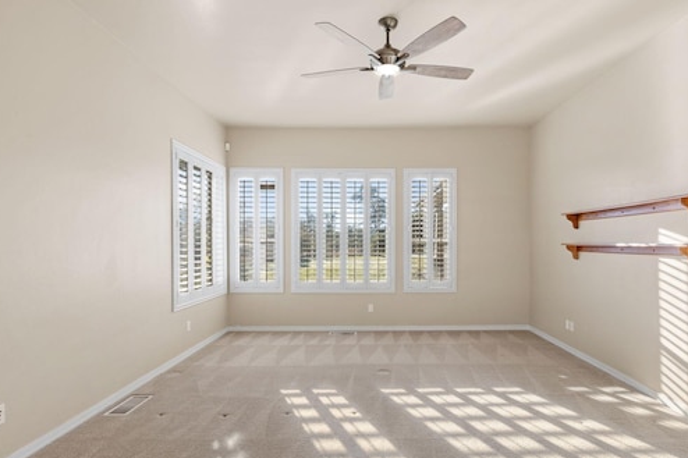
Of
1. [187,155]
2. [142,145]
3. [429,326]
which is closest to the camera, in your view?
[142,145]

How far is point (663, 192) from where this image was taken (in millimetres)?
3217

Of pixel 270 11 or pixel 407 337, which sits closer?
pixel 270 11

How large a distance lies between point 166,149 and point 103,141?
1042 millimetres

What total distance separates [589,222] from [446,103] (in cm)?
216

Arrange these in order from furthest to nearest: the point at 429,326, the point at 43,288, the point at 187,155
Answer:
the point at 429,326
the point at 187,155
the point at 43,288

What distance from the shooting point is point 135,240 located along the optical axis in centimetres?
404

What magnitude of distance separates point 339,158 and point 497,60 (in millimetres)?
2894

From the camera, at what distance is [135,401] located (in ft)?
11.7

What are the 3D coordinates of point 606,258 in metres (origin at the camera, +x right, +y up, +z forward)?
(2.68, -0.30, 4.05)

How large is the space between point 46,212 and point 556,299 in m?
5.31

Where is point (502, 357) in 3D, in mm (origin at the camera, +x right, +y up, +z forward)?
(1819, -1473, 4587)

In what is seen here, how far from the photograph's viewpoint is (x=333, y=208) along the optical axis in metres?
6.31

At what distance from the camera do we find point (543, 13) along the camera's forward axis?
10.1 ft

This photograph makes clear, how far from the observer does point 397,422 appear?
9.73 ft

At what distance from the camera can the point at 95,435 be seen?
296 cm

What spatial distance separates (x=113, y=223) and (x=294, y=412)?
86.2 inches

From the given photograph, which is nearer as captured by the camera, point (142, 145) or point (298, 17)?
point (298, 17)

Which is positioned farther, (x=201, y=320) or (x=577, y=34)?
(x=201, y=320)

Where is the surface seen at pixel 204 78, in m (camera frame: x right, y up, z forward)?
(-1.42, 1.53, 4.55)

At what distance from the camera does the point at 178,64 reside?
4234mm

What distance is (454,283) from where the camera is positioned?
6.09 metres

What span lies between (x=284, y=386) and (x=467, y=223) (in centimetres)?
364
